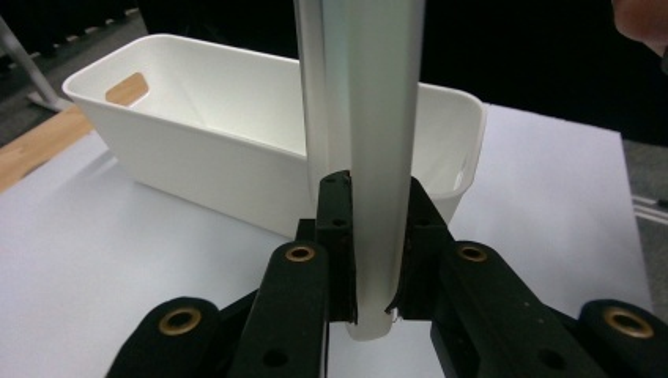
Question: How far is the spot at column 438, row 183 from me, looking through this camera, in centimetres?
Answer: 25.4 centimetres

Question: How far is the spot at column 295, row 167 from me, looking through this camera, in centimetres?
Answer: 18.8 centimetres

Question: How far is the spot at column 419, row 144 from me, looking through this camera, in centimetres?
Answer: 25.7 centimetres

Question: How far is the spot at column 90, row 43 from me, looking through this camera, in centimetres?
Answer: 190.9 centimetres

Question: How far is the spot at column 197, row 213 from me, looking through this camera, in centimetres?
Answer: 27.8 centimetres

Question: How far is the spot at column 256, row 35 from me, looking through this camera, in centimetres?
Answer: 120.1 centimetres

